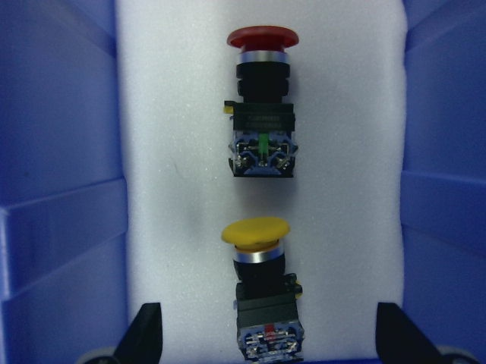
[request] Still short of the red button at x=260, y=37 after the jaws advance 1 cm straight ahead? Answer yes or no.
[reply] yes
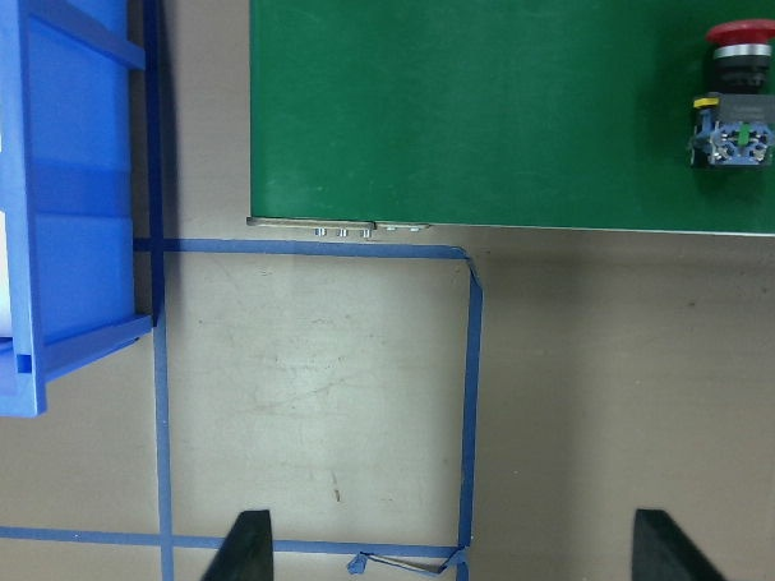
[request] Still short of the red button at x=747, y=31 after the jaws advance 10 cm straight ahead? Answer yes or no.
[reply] yes
